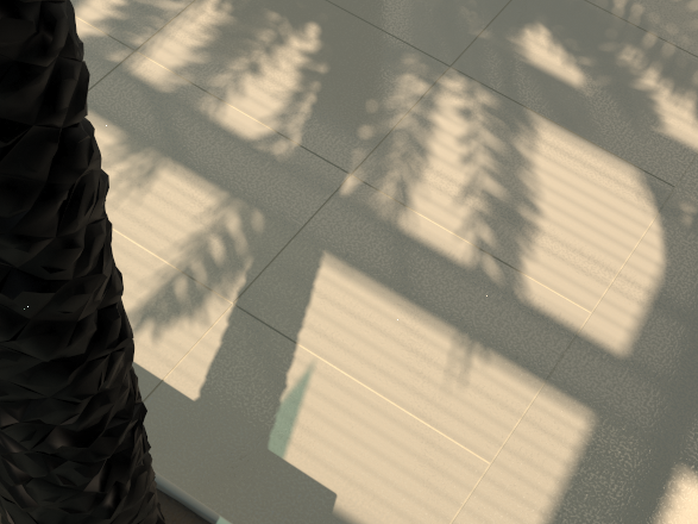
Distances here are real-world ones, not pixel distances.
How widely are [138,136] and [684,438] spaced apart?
2480mm

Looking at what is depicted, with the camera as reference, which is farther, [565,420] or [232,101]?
[232,101]

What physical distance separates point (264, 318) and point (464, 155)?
1.21 metres

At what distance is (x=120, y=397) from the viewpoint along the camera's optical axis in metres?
1.51

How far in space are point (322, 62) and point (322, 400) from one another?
1732 millimetres

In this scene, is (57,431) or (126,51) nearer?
(57,431)

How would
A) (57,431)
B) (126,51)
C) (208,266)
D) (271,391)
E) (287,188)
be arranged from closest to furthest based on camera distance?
1. (57,431)
2. (271,391)
3. (208,266)
4. (287,188)
5. (126,51)

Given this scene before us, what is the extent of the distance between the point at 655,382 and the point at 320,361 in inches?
50.3

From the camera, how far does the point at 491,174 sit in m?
4.48

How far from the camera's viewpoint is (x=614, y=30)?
5128mm

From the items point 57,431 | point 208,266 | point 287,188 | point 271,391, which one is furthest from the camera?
point 287,188

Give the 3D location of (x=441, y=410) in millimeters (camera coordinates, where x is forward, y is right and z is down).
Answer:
(3747, 338, 540)

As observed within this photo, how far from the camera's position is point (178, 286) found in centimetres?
395

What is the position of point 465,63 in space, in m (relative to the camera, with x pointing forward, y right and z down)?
(4.87, 0.53, -0.88)

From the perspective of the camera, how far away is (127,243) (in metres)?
4.05

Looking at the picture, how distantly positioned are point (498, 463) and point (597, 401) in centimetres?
48

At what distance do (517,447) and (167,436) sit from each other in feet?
4.11

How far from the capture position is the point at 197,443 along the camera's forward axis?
3.56m

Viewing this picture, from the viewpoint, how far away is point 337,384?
377 centimetres

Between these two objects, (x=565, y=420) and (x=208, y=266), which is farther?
(x=208, y=266)

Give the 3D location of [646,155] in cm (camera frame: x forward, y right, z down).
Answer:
(465, 129, -45)

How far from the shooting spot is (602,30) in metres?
5.12

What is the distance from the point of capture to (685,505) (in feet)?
11.9
